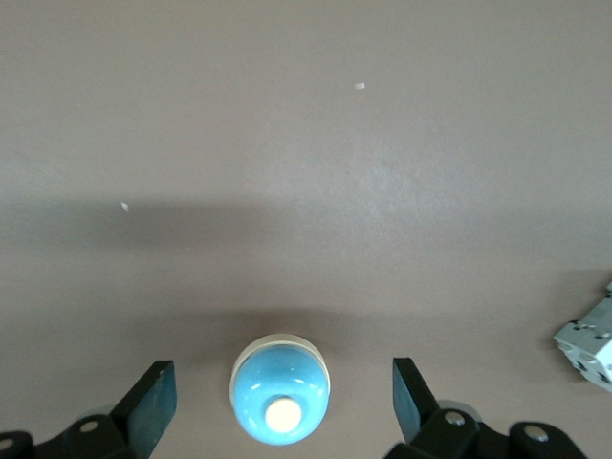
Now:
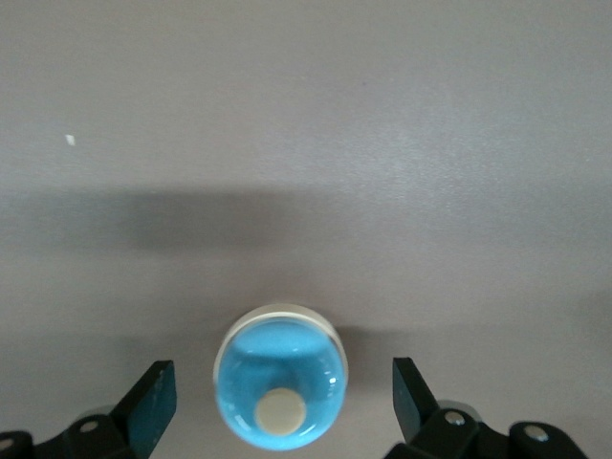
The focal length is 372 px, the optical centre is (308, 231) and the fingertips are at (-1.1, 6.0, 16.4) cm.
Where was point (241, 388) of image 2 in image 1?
[253, 397]
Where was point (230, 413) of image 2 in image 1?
[244, 417]
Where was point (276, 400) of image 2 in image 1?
[279, 404]
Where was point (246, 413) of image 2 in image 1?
[256, 416]
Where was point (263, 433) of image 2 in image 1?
[268, 430]
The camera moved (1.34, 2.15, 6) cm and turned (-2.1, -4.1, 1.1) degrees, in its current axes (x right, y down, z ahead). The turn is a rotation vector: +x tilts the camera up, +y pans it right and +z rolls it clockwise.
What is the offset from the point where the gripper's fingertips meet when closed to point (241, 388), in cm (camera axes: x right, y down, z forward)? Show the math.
Match in image 1: (253, 397)
Lens distortion: small
Corrected for the turn = (253, 397) rotated by (2.1, 4.1, -1.1) degrees = (284, 380)
Shift in x = 284 − 241 = 43 px
Pixels from centre = 284 − 308 = -24 px
Depth = (focal length × move right − pixels from centre × move ahead) / shift = (372 × 1.34 − (-24) × 6) / 43 = (498.48 − (-144)) / 43 = 642.48 / 43 = 14.9 cm
Right of the camera = (x − centre x) × depth / focal length = (241 − 308) × 14.9 / 372 = -2.7 cm
Down from the camera = (y − centre y) × depth / focal length = (388 − 231) × 14.9 / 372 = 6.3 cm
From the fingertips = (right, down, depth) − fingertips = (-2.7, 6.3, 14.9) − (-1.1, 6.0, 16.4) = (-1.6, 0.3, -1.5) cm
Would closing now pinch that exact spot? yes
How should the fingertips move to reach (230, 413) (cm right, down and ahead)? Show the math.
Match in image 1: (244, 417)
Lens distortion: small
Corrected for the turn = (244, 417) rotated by (2.1, 4.1, -1.1) degrees = (275, 400)
Shift in x = 275 − 230 = 45 px
Pixels from centre = 275 − 308 = -33 px
Depth = (focal length × move right − pixels from centre × move ahead) / shift = (372 × 1.34 − (-33) × 6) / 45 = (498.48 − (-198)) / 45 = 696.48 / 45 = 15.5 cm
Right of the camera = (x − centre x) × depth / focal length = (230 − 308) × 15.5 / 372 = -3.2 cm
Down from the camera = (y − centre y) × depth / focal length = (413 − 231) × 15.5 / 372 = 7.6 cm
From the fingertips = (right, down, depth) − fingertips = (-3.2, 7.6, 15.5) − (-1.1, 6.0, 16.4) = (-2.1, 1.6, -0.9) cm
Would closing now pinch that exact spot? maybe
